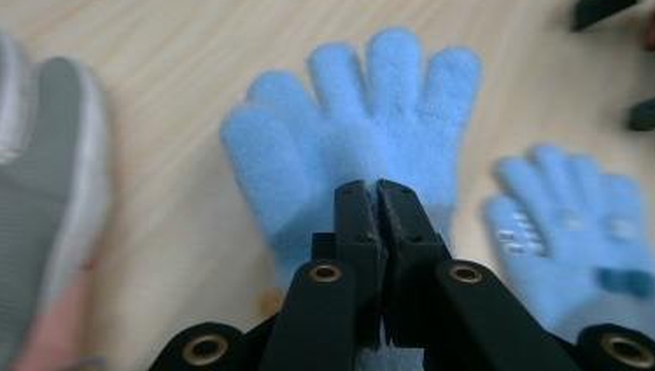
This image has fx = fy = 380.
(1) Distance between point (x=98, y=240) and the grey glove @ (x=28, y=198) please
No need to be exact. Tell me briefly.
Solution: Somewhere around 3 centimetres.
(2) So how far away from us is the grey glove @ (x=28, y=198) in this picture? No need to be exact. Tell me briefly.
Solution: Somewhere near 13 centimetres.
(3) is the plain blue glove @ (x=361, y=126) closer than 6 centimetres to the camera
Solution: No
